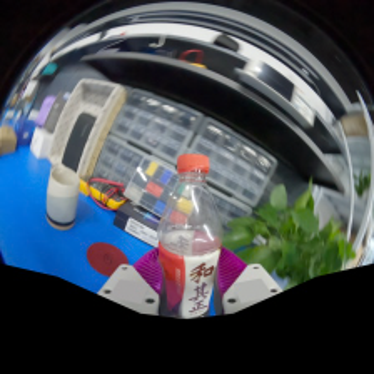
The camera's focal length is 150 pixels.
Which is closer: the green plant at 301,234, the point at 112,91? green plant at 301,234
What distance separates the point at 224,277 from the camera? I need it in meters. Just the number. 0.085
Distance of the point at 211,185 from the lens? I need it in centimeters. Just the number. 44.9
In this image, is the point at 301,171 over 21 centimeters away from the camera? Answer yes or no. Yes
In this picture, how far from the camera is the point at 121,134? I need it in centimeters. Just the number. 43.9
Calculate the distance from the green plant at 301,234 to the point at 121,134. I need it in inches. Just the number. 25.0
